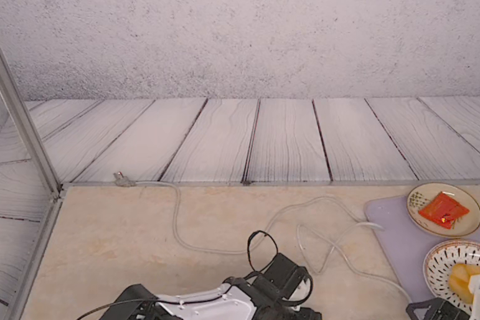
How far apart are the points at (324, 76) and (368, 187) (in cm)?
34.7
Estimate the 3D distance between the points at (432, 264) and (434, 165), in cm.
31.8
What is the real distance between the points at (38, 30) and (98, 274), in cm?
52.8
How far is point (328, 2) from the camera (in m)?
0.919
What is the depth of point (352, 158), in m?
1.210
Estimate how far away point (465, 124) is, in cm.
113.1
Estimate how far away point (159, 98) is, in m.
1.077
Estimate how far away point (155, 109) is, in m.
1.104
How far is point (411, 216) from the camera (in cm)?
112.9
